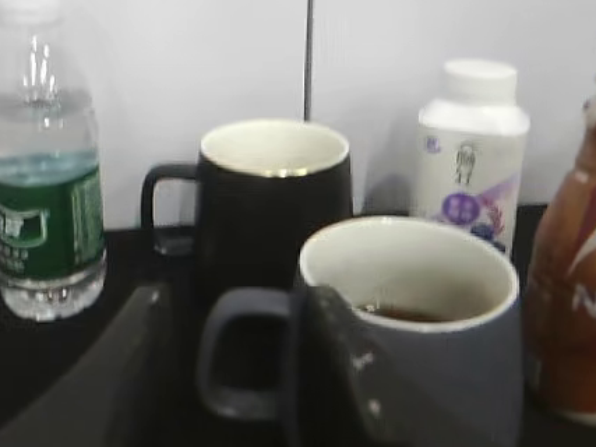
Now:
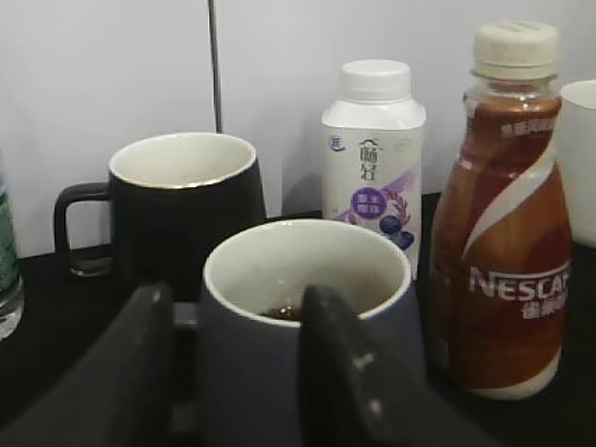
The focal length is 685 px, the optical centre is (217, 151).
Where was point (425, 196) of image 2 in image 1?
[521, 207]
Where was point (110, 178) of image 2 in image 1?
[200, 158]
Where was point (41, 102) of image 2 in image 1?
[135, 79]
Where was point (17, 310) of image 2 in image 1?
[99, 281]
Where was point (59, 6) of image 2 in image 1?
out of view
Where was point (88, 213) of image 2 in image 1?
[175, 191]
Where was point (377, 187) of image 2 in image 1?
[472, 193]
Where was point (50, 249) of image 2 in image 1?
[136, 224]
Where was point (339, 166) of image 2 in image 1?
[432, 168]
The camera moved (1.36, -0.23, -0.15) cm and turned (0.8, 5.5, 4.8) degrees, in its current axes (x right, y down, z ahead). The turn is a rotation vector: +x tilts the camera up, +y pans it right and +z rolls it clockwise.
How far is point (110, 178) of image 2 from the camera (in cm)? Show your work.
Match in image 1: (200, 158)
Lens distortion: small
Corrected for the turn = (200, 158) rotated by (-0.8, -5.5, -4.8) degrees = (135, 172)
Parallax in x = 135 − 110 = 25 px
Pixels from centre = 135 − 217 = -82 px
Depth = (focal length × move right − pixels from centre × move ahead) / parallax = (685 × 1.36 − (-82) × (-0.15)) / 25 = (931.6 − 12.3) / 25 = 919.3 / 25 = 36.8 cm
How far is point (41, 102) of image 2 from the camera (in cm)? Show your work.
Match in image 1: (135, 79)
Lens distortion: small
Corrected for the turn = (135, 79) rotated by (-0.8, -5.5, -4.8) degrees = (62, 98)
Parallax in x = 62 − 41 = 21 px
Pixels from centre = 62 − 217 = -155 px
Depth = (focal length × move right − pixels from centre × move ahead) / parallax = (685 × 1.36 − (-155) × (-0.15)) / 21 = (931.6 − 23.25) / 21 = 908.35 / 21 = 43.3 cm
